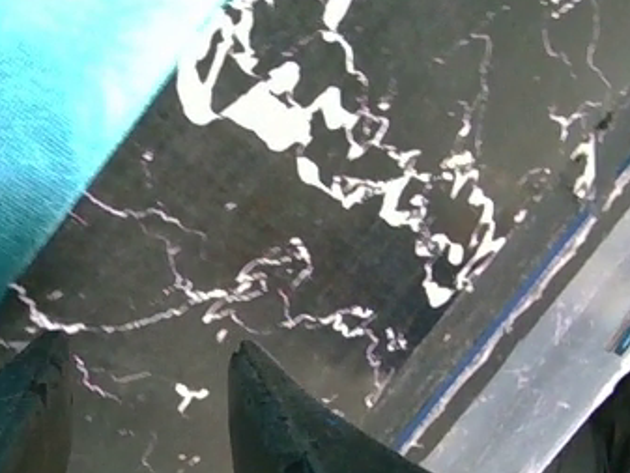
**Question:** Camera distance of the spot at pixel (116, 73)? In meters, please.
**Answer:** About 0.126 meters.

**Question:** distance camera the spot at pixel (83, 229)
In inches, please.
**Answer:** About 5.9 inches.

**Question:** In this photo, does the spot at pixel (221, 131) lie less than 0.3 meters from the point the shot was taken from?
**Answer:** Yes.

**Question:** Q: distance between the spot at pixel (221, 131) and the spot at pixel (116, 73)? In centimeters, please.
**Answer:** About 4.2 centimeters.

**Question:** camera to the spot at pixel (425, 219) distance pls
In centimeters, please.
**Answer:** About 26.8 centimeters.

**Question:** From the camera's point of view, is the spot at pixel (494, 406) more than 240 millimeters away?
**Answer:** Yes.

